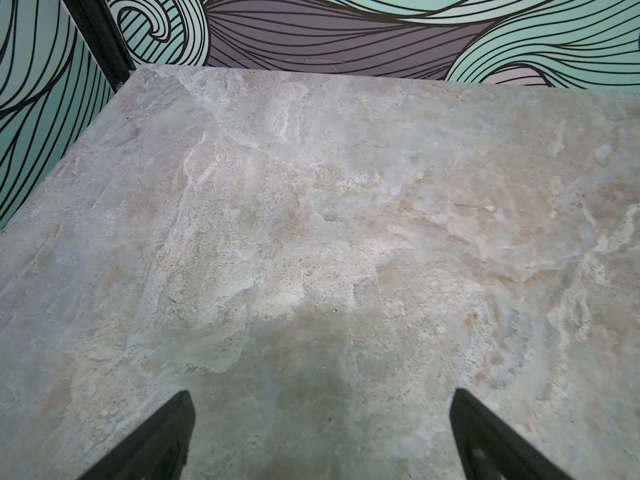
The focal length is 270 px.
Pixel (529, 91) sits 33.9 cm from the camera.
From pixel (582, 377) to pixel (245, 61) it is 45.2 cm.
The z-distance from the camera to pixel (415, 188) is 24.1 cm.
